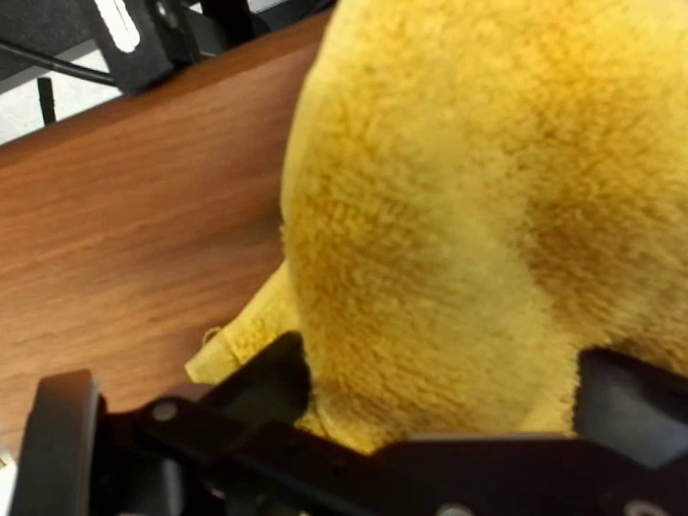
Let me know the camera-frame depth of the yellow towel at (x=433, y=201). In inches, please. ~4.9 inches
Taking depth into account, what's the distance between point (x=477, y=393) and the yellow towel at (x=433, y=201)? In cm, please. ~5.0 centimeters
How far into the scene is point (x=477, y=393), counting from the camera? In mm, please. ~133 millimeters
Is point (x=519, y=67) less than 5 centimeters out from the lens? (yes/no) no
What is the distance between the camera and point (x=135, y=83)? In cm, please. ~13.7 centimeters
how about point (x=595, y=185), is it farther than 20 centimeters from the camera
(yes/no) no
